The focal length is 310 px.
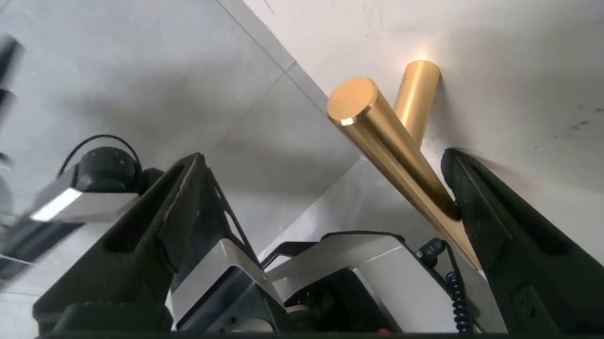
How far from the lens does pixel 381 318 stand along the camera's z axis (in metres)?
0.58

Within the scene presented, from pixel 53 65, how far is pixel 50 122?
0.12 metres

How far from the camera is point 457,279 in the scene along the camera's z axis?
0.56 metres

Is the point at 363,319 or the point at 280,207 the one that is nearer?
the point at 363,319

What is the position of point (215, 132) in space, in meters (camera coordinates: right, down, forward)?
(-0.193, -0.084, 0.717)

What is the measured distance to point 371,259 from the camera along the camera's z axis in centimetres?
61.4

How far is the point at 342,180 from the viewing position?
3.165ft

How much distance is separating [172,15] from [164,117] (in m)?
0.21

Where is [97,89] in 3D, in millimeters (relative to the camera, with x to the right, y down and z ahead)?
(-385, -151, 589)

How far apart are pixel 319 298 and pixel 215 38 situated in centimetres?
55.6

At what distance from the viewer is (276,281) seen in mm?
701

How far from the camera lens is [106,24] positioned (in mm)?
522

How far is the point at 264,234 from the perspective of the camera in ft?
3.42

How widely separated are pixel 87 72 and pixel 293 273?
569 mm

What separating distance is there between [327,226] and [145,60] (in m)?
0.65

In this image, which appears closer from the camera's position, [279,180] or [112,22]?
[112,22]

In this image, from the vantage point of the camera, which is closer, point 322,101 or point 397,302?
point 397,302

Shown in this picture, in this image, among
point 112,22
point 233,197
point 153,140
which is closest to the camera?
point 112,22

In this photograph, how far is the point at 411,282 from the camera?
57.9cm

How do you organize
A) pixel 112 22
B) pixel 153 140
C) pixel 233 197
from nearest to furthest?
pixel 112 22 → pixel 153 140 → pixel 233 197

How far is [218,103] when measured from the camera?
2.199ft

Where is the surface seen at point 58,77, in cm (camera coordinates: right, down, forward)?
(-43.6, -16.5, 55.7)

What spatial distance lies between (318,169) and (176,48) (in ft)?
1.63
